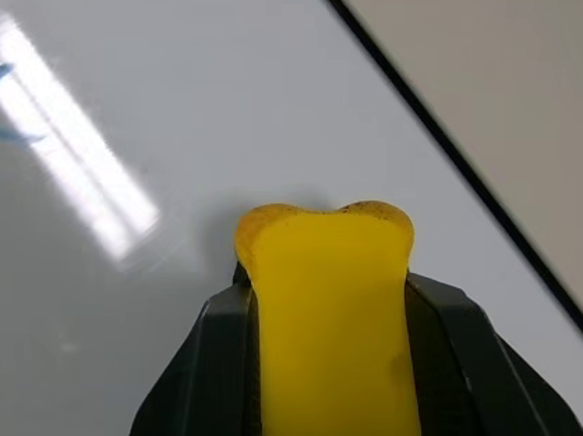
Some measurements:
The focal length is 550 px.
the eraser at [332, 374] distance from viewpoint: 3 inches
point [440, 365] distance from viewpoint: 3 inches
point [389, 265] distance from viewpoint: 4 inches
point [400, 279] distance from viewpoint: 4 inches
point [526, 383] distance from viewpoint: 3 inches
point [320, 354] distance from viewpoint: 3 inches
